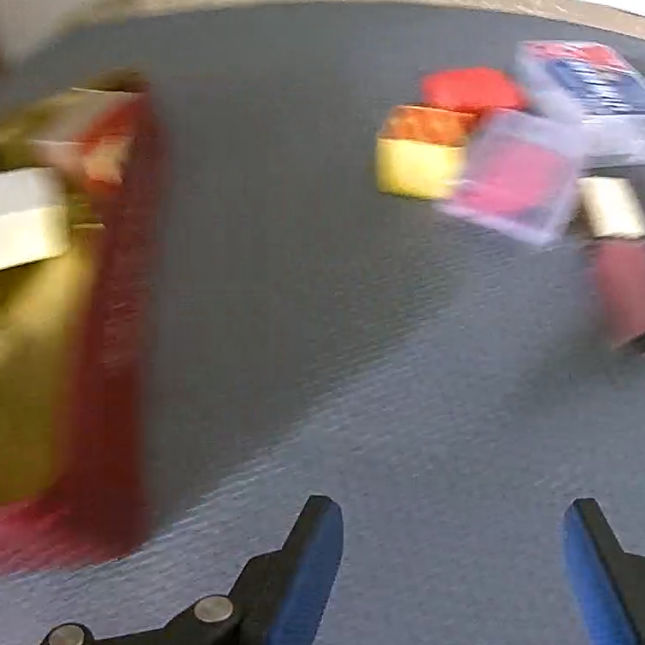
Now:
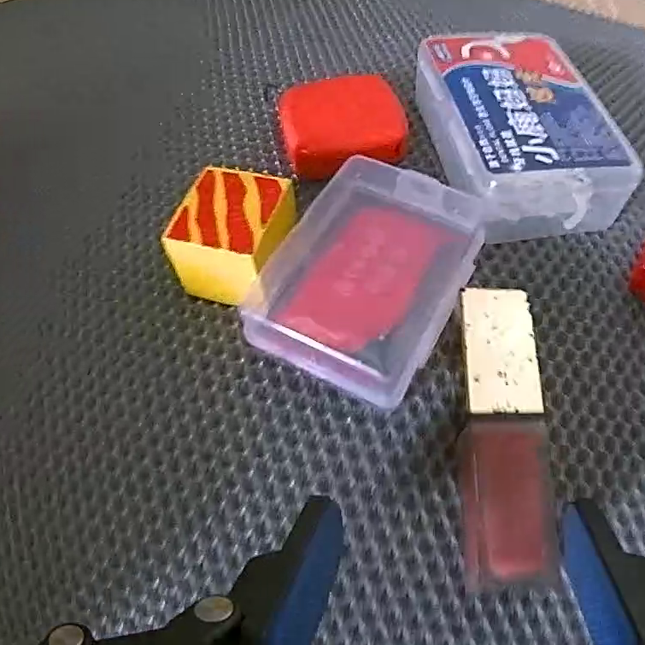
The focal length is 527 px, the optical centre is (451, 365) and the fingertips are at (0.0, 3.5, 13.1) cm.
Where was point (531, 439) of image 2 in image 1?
[643, 249]
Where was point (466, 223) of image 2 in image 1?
[571, 150]
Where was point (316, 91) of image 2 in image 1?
[451, 73]
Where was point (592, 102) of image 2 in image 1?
[641, 81]
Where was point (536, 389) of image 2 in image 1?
[641, 224]
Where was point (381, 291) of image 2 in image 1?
[525, 184]
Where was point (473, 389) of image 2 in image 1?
[599, 225]
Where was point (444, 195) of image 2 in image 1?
[556, 130]
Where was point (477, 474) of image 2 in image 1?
[609, 268]
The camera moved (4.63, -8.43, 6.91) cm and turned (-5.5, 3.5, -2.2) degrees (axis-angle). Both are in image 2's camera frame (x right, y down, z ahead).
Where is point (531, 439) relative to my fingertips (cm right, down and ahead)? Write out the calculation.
Same point in image 1: (643, 249)
Lens distortion: large, but it mostly cancels out here
Corrected for the turn = (643, 249) rotated by (5.5, -3.5, 2.2) degrees = (617, 205)
Shift in y = 205 - 439 = -234 px
Pixels from centre = 205 - 365 = -160 px
Depth = (focal length * move down - pixels from centre * move ahead) / shift = (527 * (-8.43) - (-160) * 6.91) / (-234) = (-4442.61 - (-1105.6)) / (-234) = -3337.01 / (-234) = 14.3 cm
Right of the camera = (x - centre x) * depth / focal length = (531 - 451) * 14.3 / 527 = 2.2 cm
Down from the camera = (y - centre y) * depth / focal length = (439 - 365) * 14.3 / 527 = 2.0 cm
From the fingertips = (right, down, depth) - fingertips = (2.2, 2.0, 14.3) - (0.0, 3.5, 13.1) = (2.2, -1.5, 1.2) cm
Between the fingers? maybe
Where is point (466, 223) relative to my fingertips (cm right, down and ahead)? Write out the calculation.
Same point in image 1: (571, 150)
Lens distortion: too large to triangulate
Depth by eye ~ 16.5 cm
Right of the camera ~ 0.5 cm
Down from the camera ~ -4.6 cm
From the fingertips = (right, down, depth) - fingertips = (0.5, -4.6, 16.5) - (0.0, 3.5, 13.1) = (0.5, -8.1, 3.4) cm
Between the fingers? no
